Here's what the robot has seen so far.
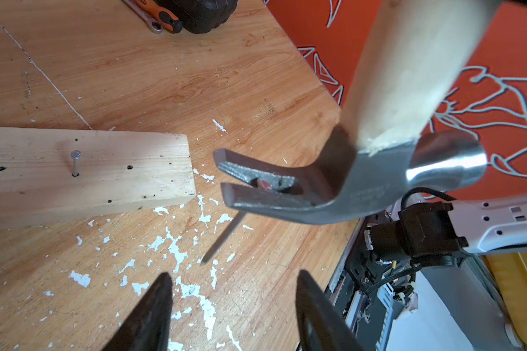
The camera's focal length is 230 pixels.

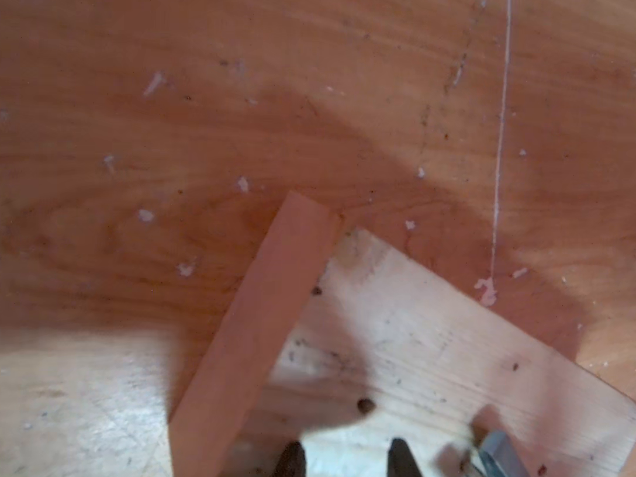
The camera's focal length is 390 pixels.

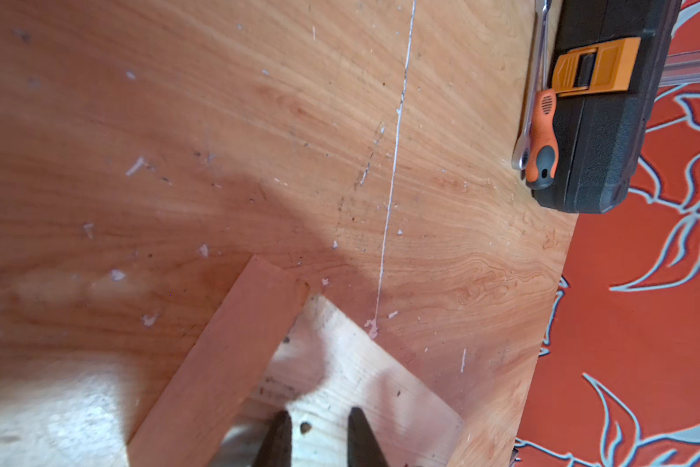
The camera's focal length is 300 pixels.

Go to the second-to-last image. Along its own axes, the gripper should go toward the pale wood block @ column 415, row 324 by 2 centimetres to the right and 2 centimetres up.
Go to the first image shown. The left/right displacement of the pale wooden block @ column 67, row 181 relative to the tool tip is 16 centimetres to the left.
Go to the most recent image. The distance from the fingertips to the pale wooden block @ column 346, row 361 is 2 centimetres.
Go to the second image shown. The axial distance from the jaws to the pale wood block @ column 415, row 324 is 2 centimetres.
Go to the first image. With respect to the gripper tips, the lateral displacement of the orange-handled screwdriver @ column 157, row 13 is 13 centimetres to the left.
